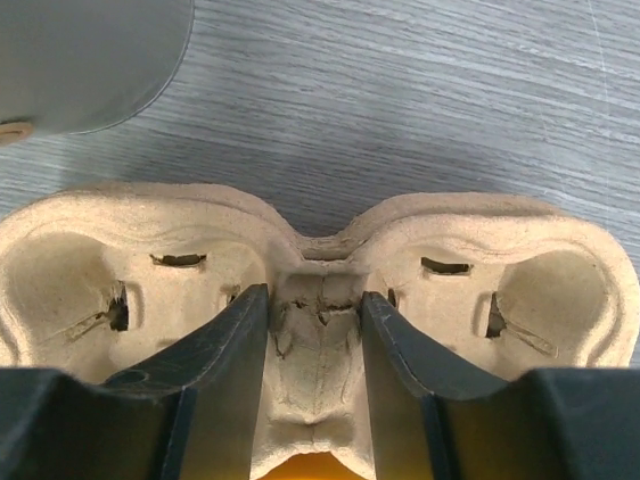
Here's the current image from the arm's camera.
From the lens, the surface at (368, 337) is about 120 mm away.
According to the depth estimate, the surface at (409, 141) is 195 mm from the camera.
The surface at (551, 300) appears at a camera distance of 160 mm.
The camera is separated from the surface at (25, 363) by 130 mm.
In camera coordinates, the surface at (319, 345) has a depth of 138 mm.
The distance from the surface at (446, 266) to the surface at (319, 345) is 62 mm.
